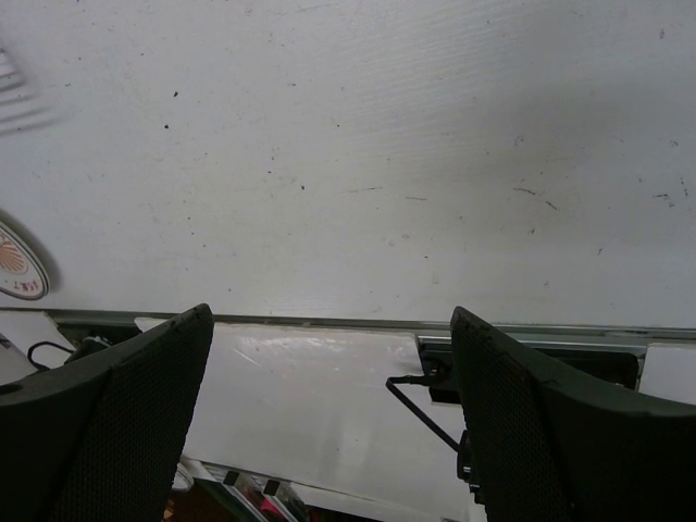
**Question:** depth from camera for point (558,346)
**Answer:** Roughly 15.6 inches.

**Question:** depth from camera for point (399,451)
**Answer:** Roughly 25.0 inches.

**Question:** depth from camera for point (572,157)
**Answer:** Roughly 11.1 inches.

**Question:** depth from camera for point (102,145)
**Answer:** Roughly 15.8 inches.

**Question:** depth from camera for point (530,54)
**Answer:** Roughly 9.8 inches.

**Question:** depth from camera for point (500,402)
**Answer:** Roughly 3.9 inches.

